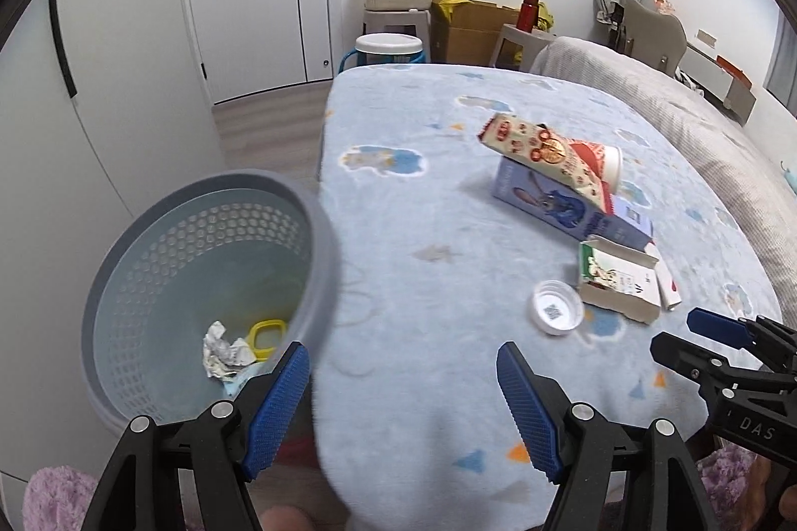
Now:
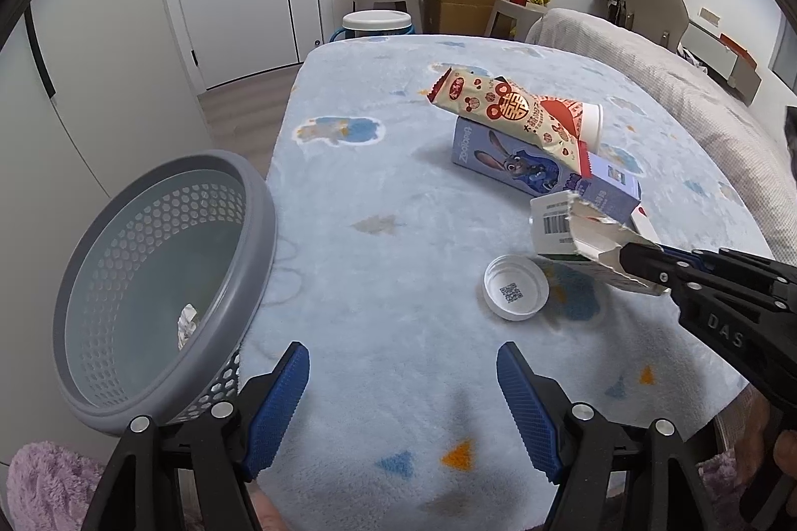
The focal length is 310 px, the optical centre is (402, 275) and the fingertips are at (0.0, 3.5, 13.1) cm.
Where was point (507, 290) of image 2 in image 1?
[549, 310]
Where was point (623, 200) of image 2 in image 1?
[638, 237]
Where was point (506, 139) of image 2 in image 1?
[543, 179]
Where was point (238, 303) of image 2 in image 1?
[317, 323]
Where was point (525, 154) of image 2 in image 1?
[558, 193]
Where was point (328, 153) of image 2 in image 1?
[378, 182]
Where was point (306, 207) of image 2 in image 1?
[366, 234]
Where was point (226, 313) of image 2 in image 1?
[306, 331]
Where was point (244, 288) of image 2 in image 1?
[321, 308]
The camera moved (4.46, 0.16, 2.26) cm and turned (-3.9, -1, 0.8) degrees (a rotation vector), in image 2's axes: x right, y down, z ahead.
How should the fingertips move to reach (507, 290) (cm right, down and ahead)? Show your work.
Match in image 1: (549, 310)
Lens distortion: too large to triangulate
Depth by eye ≈ 17.9 cm
Right of the camera ≈ 6.3 cm
Down from the camera ≈ 0.9 cm
Offset = (right, down, depth) - fingertips = (6.3, 0.9, 17.9) - (0.0, 3.5, 13.1) = (6.3, -2.6, 4.8) cm
Would closing now pinch that exact spot? no
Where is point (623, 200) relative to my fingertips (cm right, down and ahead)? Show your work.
Match in image 1: (638, 237)
Lens distortion: too large to triangulate
Depth by eye ≈ 17.8 cm
Right of the camera ≈ 16.0 cm
Down from the camera ≈ -5.4 cm
Offset = (right, down, depth) - fingertips = (16.0, -5.4, 17.8) - (0.0, 3.5, 13.1) = (16.0, -8.9, 4.7) cm
Would closing now pinch that exact spot? no
